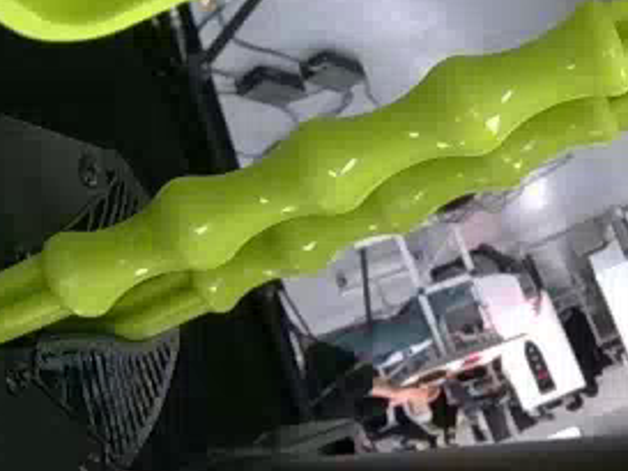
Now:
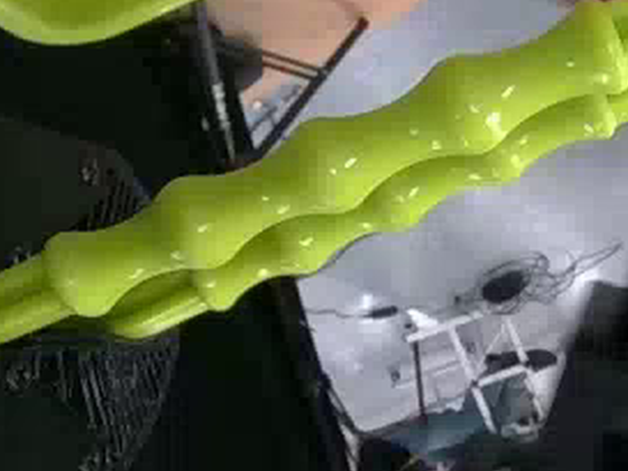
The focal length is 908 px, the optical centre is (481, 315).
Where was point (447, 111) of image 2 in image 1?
moved
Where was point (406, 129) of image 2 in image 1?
moved
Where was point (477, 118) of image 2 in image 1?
moved
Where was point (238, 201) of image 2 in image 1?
moved
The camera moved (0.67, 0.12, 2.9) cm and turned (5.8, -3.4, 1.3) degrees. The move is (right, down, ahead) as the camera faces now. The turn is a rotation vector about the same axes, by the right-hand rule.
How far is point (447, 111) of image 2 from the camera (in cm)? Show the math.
Match in image 1: it moved, so can't triangulate
Depth ≈ 13.7 cm
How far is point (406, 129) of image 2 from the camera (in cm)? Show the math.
Match in image 1: it moved, so can't triangulate
Depth ≈ 14.0 cm
